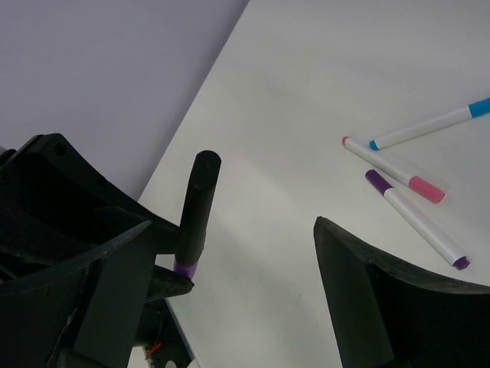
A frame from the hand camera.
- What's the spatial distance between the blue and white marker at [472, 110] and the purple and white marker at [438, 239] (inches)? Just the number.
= 4.7
